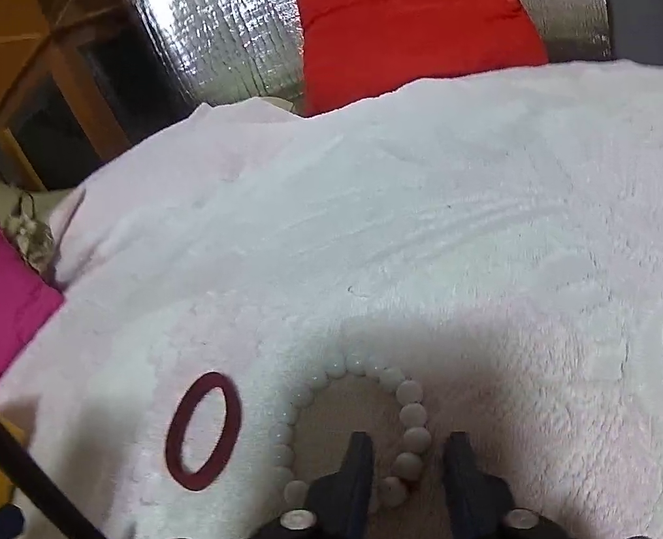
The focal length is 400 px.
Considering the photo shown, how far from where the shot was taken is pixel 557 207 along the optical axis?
18.2cm

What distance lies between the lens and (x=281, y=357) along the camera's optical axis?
0.180 m

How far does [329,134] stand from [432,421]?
0.359 m

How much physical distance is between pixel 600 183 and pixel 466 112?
17.7cm

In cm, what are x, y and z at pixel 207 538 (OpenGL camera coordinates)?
(-5.4, -10.1, -12.7)

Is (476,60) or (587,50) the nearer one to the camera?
(476,60)

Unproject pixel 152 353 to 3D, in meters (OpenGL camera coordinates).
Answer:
(-0.118, -0.049, -0.239)

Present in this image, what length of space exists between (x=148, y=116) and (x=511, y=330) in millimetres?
1010

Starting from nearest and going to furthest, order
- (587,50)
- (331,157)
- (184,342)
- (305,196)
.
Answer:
1. (184,342)
2. (305,196)
3. (331,157)
4. (587,50)

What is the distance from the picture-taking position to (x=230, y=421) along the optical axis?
0.163 metres

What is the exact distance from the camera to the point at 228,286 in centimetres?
25.0

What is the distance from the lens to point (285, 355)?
0.590 ft

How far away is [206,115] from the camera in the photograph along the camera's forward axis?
1.827ft

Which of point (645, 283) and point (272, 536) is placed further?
point (645, 283)

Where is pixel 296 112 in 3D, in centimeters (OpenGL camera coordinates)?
(-6.6, 26.5, -64.3)

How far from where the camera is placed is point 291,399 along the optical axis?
0.522 ft

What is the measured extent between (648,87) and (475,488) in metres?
0.416

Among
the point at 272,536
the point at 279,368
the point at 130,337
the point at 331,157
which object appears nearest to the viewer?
the point at 272,536

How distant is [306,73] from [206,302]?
0.545m

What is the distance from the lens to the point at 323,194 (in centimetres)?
29.8

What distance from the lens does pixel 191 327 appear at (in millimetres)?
235

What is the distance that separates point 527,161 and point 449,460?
0.201 m

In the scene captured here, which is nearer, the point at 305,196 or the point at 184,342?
the point at 184,342
